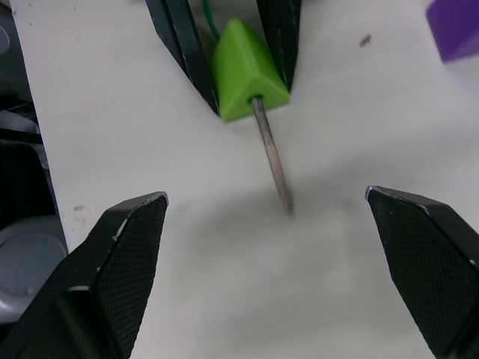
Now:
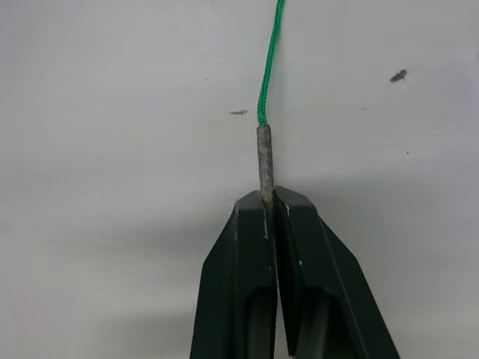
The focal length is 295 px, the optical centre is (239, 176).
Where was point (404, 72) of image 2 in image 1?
[369, 37]
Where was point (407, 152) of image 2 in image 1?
[381, 98]
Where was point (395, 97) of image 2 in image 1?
[365, 58]
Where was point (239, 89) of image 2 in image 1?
hidden
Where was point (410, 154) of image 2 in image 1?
[384, 99]
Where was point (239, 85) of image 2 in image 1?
hidden
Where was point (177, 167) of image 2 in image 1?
[209, 141]
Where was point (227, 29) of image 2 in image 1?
hidden
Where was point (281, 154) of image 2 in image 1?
[287, 117]
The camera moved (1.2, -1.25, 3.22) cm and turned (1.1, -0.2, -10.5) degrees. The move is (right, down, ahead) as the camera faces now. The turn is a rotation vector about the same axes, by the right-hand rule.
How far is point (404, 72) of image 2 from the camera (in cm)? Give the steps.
Same point in image 1: (369, 37)
Lens distortion: small
Without the rotation = (369, 37) rotated by (-1.1, 0.2, 10.5) degrees = (392, 69)
Disparity in x = 392 − 404 = -12 px
Pixels from centre = 392 − 239 = 153 px
Depth = (focal length × move right − pixels from centre × move ahead) / disparity = (295 × 1.2 − 153 × 3.22) / (-12) = (354 − 492.66) / (-12) = -138.66 / (-12) = 11.6 cm
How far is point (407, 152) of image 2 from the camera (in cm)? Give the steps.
Same point in image 1: (381, 98)
Lens distortion: small
Without the rotation = (381, 98) rotated by (-1.1, 0.2, 10.5) degrees = (393, 131)
Disparity in y = 131 − 152 = -21 px
Pixels from centre = 131 − 176 = -45 px
Depth = (focal length × move down − pixels from centre × move ahead) / disparity = (295 × (-1.25) − (-45) × 3.22) / (-21) = (-368.75 − (-144.9)) / (-21) = -223.85 / (-21) = 10.7 cm
